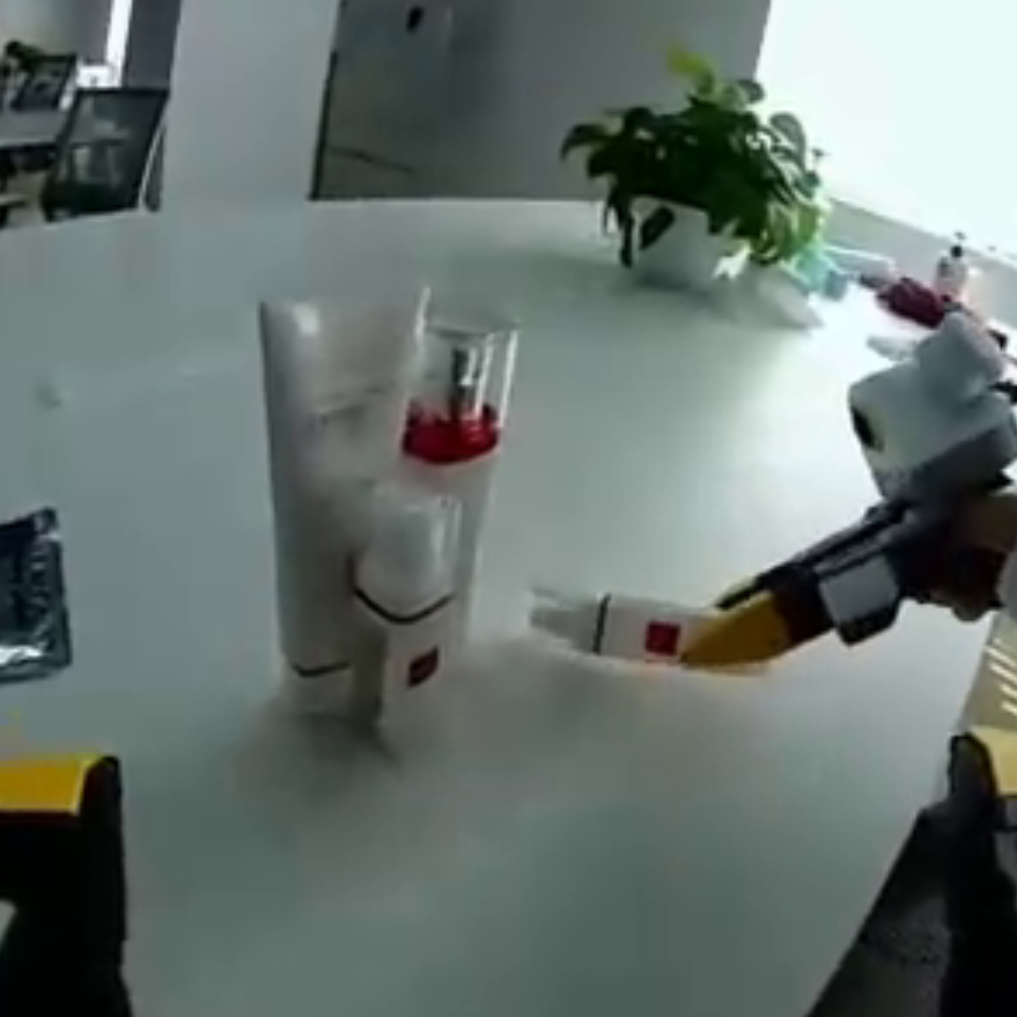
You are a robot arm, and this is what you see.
### Someone told to hand over the right one of the bottle near (407,560) and the potted plant, as seen in this photo, gives the bottle near (407,560). Was that wrong?
yes

### Poking the bottle near (407,560) so it drifts away from the potted plant: right or left side, as the camera sees it?
right

### Would the potted plant lead if the bottle near (407,560) and the potted plant got reeled in toward the camera together?
no

### Dragging both straight at the camera, does the potted plant reach it after the bottle near (407,560)?
yes

